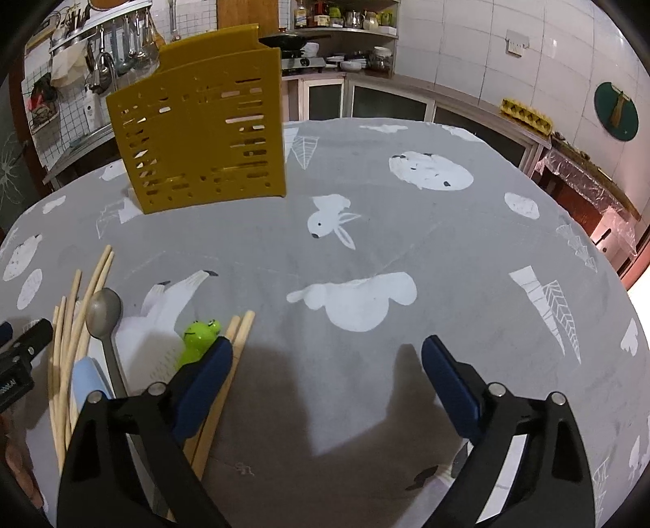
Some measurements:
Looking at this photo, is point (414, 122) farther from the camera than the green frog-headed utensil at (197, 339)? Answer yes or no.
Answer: Yes
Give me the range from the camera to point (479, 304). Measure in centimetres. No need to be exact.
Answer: 14 cm
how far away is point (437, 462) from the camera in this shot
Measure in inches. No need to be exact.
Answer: 3 in
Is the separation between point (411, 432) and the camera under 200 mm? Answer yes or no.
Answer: Yes
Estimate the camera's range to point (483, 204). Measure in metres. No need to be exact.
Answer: 0.22 m
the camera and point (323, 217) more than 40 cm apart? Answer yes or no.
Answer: No
